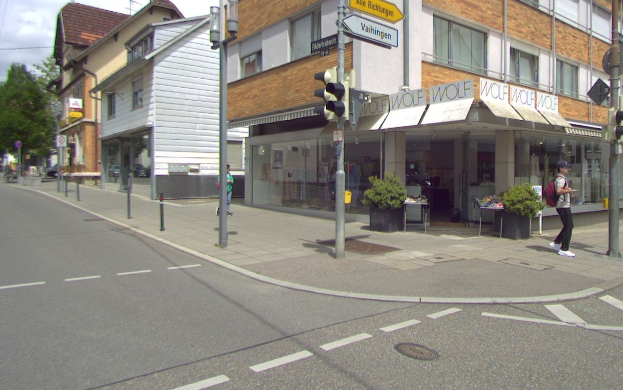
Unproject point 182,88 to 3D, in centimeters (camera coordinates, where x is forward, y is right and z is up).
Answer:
(2106, -571, 456)

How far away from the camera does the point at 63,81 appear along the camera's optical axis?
3890 centimetres

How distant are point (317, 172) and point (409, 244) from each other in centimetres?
1056

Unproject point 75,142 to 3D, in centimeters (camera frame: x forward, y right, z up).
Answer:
(3544, -1713, 375)

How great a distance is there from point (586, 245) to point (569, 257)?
1643 millimetres

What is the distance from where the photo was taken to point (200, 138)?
70.8 feet

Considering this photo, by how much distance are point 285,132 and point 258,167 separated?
274cm

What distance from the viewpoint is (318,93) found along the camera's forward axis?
7.84 meters

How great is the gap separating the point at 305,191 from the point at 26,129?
94.5 feet

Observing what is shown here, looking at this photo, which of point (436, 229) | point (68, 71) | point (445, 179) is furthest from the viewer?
point (68, 71)

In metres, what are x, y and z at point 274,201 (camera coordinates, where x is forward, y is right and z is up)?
(17.42, -1.36, -0.24)

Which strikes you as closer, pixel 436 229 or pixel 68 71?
pixel 436 229

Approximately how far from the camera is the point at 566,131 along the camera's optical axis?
40.2ft

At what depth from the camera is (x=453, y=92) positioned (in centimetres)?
980

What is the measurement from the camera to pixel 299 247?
8.92m

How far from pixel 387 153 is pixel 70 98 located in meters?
27.8

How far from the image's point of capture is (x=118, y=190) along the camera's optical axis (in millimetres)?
25401

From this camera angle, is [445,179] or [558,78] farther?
[445,179]

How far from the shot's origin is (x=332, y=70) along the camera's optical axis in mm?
7724

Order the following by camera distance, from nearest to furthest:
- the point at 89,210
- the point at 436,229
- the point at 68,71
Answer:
1. the point at 436,229
2. the point at 89,210
3. the point at 68,71

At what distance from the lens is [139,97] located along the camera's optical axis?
22.5 m

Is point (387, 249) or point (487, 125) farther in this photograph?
point (487, 125)

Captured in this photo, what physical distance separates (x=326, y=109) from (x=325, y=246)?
107 inches
